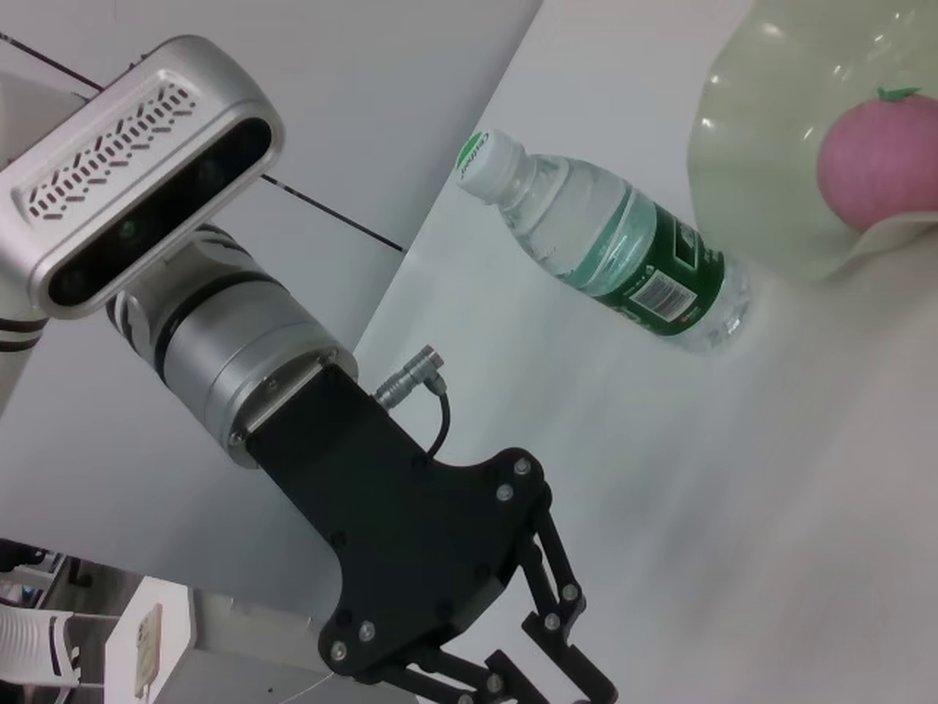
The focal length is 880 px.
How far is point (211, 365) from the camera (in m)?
0.33
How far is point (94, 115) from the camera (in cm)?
26.8
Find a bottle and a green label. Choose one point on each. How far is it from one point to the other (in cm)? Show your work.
Bottle: pixel (581, 220), depth ≈ 43.1 cm
Green label: pixel (669, 294), depth ≈ 45.7 cm
Offset across the image ≈ 5.9 cm
Depth offset = 45.7 - 43.1 = 2.6 cm
Distance = √(offset across the image² + depth offset²) = √(5.9² + 2.6²) = 6.4 cm
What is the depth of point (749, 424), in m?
0.45
